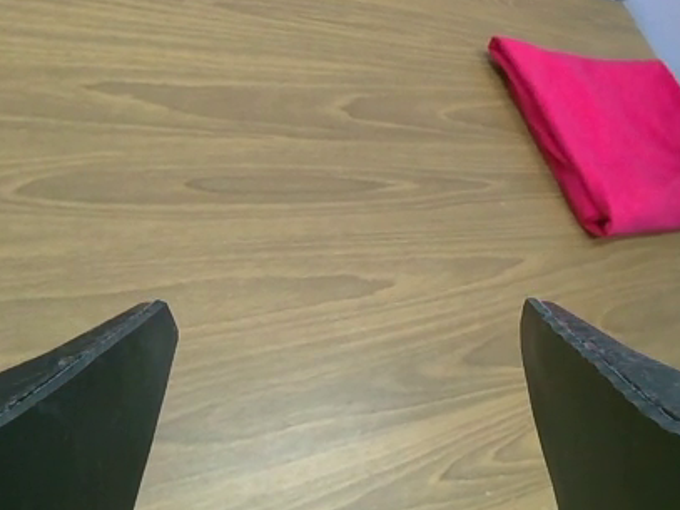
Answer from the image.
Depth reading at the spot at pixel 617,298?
0.556m
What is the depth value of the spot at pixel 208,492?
0.330m
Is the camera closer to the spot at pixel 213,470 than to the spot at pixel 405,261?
yes
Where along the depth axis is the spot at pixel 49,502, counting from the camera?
0.097m
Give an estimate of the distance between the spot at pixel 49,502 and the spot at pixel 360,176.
0.402m
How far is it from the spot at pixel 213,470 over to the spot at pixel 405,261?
0.198m
